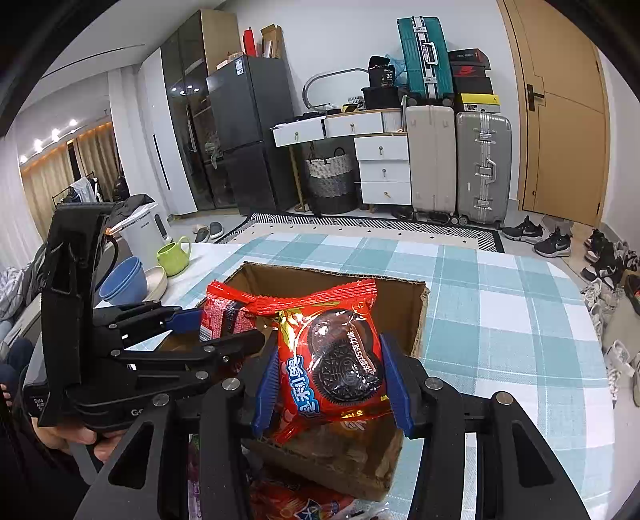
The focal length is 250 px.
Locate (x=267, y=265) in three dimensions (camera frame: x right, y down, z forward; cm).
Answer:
(-7.2, -1.4, 27.0)

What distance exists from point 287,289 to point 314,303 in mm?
159

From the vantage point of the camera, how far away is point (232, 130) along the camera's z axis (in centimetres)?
177.4

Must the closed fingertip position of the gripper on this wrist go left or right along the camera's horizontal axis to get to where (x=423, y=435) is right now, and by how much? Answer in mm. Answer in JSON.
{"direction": "right", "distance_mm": 28}

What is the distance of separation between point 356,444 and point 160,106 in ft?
11.884

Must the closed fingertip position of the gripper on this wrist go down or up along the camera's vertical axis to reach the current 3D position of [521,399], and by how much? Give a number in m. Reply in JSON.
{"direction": "down", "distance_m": 0.098}

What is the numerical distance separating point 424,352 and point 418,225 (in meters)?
1.527

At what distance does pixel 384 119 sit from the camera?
4.492ft

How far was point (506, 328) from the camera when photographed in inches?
10.53

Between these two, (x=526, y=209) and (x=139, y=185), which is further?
(x=139, y=185)

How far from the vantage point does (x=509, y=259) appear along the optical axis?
0.385 meters

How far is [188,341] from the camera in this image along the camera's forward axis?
215mm

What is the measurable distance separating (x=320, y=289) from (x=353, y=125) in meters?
1.611

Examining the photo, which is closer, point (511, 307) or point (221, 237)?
point (511, 307)

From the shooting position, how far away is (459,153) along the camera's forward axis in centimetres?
126.4

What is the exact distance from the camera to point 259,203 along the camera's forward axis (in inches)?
84.94

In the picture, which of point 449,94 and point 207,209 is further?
point 207,209

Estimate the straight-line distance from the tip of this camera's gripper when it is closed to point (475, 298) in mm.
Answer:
292

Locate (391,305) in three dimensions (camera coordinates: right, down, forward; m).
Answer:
(0.056, 0.027, 0.226)

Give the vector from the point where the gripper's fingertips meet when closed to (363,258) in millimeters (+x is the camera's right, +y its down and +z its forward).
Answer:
(59, -71, 329)

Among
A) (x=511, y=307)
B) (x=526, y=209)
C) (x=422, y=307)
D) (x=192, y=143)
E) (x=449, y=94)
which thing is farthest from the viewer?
(x=192, y=143)

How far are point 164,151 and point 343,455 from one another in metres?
3.567

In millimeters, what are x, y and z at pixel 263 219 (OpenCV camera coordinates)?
(-627, -532, 2161)

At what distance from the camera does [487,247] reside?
129.7cm

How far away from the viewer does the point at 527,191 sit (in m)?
1.533

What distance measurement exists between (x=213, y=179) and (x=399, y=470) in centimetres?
289.1

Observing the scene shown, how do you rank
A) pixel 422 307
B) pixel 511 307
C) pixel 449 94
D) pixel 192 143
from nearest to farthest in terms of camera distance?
1. pixel 422 307
2. pixel 511 307
3. pixel 449 94
4. pixel 192 143
